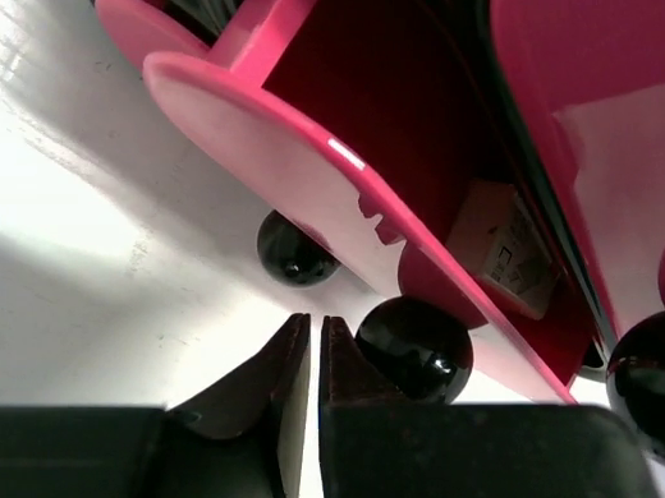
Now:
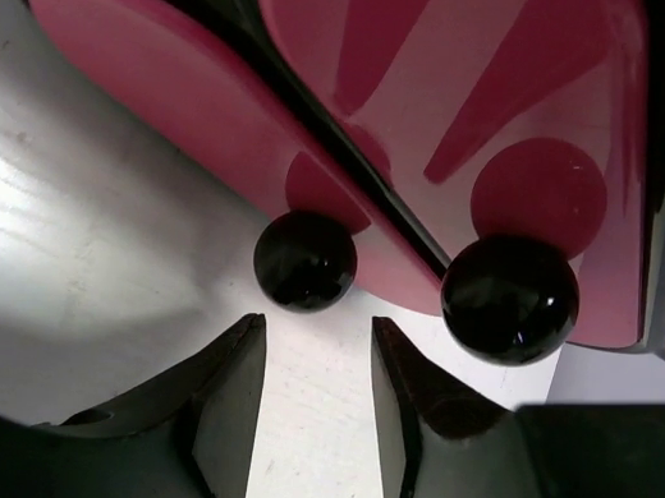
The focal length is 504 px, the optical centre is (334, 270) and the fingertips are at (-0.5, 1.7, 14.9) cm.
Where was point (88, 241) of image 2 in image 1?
[147, 226]
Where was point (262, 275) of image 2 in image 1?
[263, 252]
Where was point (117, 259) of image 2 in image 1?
[168, 241]
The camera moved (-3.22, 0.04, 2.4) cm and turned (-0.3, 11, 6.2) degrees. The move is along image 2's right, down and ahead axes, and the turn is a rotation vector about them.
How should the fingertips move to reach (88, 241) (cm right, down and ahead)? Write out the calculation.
In image 1: (147, 226)
Lens distortion: small
With the camera's turn undone = (147, 226) rotated by (0.3, -11, -6.2) degrees = (23, 247)
Shift in x = 23 - 88 = -65 px
Pixels from centre = 23 - 334 = -311 px
Depth = (focal length * move right - pixels from centre * move ahead) / shift = (504 * (-3.22) - (-311) * 2.4) / (-65) = (-1622.88 - (-746.4)) / (-65) = -876.48 / (-65) = 13.5 cm
Right of the camera = (x - centre x) * depth / focal length = (88 - 334) * 13.5 / 504 = -6.6 cm
Down from the camera = (y - centre y) * depth / focal length = (241 - 270) * 13.5 / 504 = -0.8 cm
From the fingertips = (right, down, depth) - fingertips = (-6.6, -0.8, 13.5) - (-0.5, 1.7, 14.9) = (-6.1, -2.5, -1.4) cm
Between the fingers? no
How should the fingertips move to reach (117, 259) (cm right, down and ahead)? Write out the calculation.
In image 1: (168, 241)
Lens distortion: small
With the camera's turn undone = (168, 241) rotated by (0.3, -11, -6.2) degrees = (49, 261)
Shift in x = 49 - 117 = -68 px
Pixels from centre = 49 - 334 = -285 px
Depth = (focal length * move right - pixels from centre * move ahead) / shift = (504 * (-3.22) - (-285) * 2.4) / (-68) = (-1622.88 - (-684)) / (-68) = -938.88 / (-68) = 13.8 cm
Right of the camera = (x - centre x) * depth / focal length = (117 - 334) * 13.8 / 504 = -5.9 cm
Down from the camera = (y - centre y) * depth / focal length = (259 - 270) * 13.8 / 504 = -0.3 cm
From the fingertips = (right, down, depth) - fingertips = (-5.9, -0.3, 13.8) - (-0.5, 1.7, 14.9) = (-5.4, -2.0, -1.1) cm
Between the fingers? no
